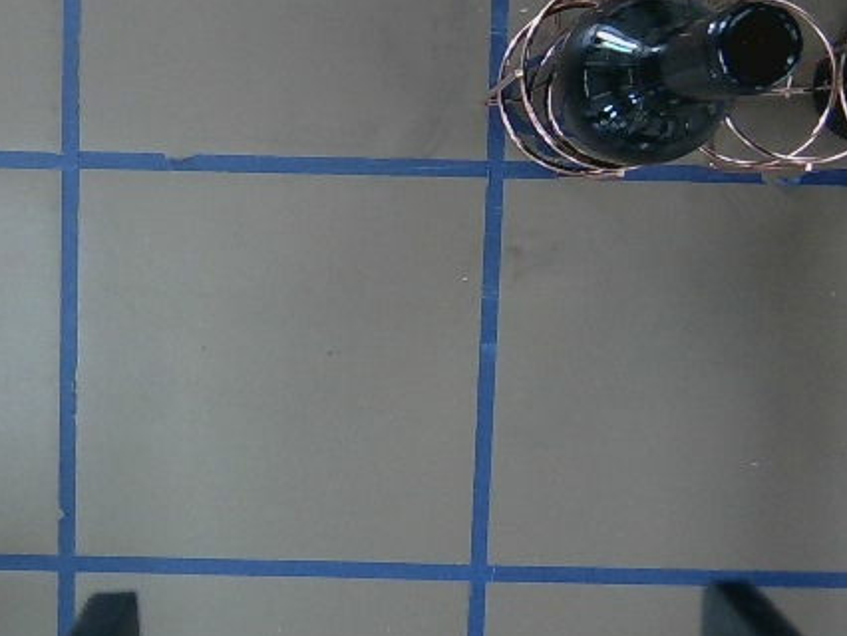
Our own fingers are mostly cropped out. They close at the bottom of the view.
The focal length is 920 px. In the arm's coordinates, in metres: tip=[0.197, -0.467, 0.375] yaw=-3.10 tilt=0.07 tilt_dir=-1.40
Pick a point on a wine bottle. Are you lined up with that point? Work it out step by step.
Wine bottle: at (645, 76)
Spot straight below the gripper: (376, 352)
Offset right in the picture ≈ 0.099 m
Offset up in the picture ≈ 0.125 m
Picture right, in the arm's axes = (cos(yaw), sin(yaw)) = (cos(-3.10), sin(-3.10)) = (-0.999, -0.042)
Picture up, in the arm's axes = (-sin(yaw), cos(yaw)) = (0.042, -0.999)
Move = offset right · picture right + offset up · picture up = 0.099 · (-0.999, -0.042) + 0.125 · (0.042, -0.999) = (-0.094, -0.129) m
Target = tip + move = (0.197, -0.467) + (-0.094, -0.129) = (0.103, -0.596) m
Distance to move = √((-0.094)² + (-0.129)²) = 0.160 m
Lined up (within 0.02 m)? 0.160 ≥ 0.02, so no
